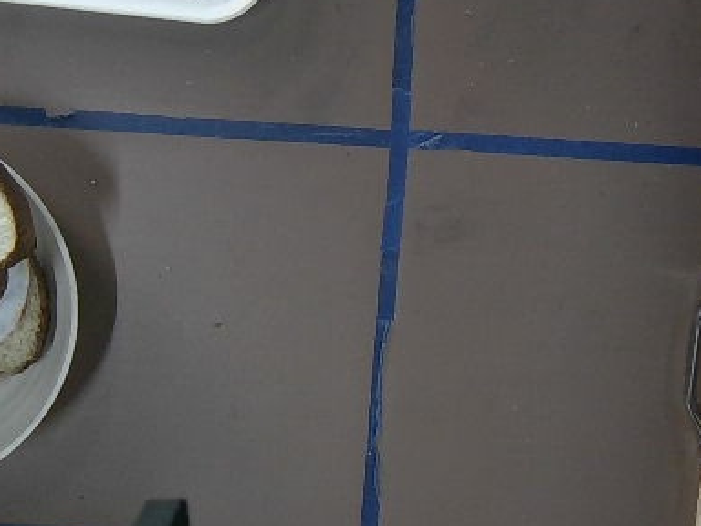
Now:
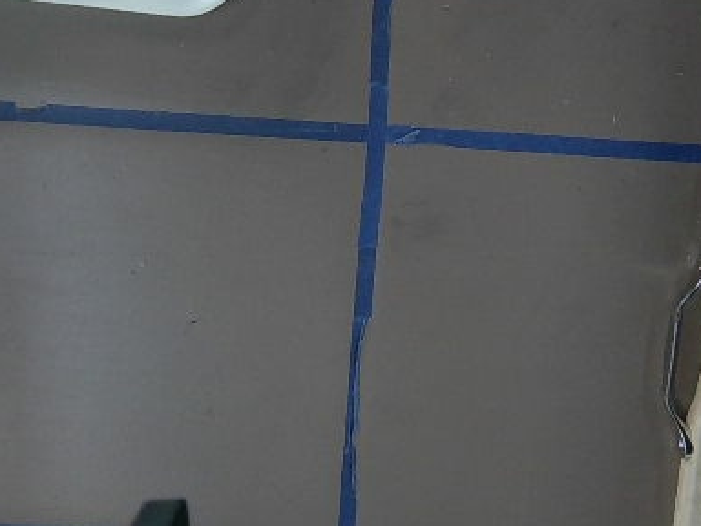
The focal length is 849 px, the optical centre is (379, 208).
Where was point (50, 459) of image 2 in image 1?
[77, 460]
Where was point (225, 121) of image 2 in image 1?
[250, 126]
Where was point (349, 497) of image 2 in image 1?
[372, 499]
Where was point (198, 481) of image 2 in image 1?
[222, 483]
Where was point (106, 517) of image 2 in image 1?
[132, 518]
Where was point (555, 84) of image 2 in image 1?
[577, 89]
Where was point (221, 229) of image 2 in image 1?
[246, 233]
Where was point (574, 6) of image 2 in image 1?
[595, 12]
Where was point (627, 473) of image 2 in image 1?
[648, 477]
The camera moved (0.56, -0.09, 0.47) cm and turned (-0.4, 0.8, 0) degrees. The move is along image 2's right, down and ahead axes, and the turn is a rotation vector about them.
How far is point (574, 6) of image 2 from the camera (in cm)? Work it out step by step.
In image 1: (595, 12)
Lens distortion: small
Corrected for the turn = (595, 12) rotated by (0.4, -0.8, 0) degrees = (583, 6)
Parallax in x = 583 − 574 = 9 px, too small to triangulate
Depth by eye ≈ 45.1 cm
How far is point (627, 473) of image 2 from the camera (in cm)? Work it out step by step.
In image 1: (648, 477)
Lens distortion: small
Corrected for the turn = (648, 477) rotated by (0.4, -0.8, 0) degrees = (634, 469)
Parallax in x = 634 − 627 = 7 px, too small to triangulate
Depth by eye ≈ 49.0 cm
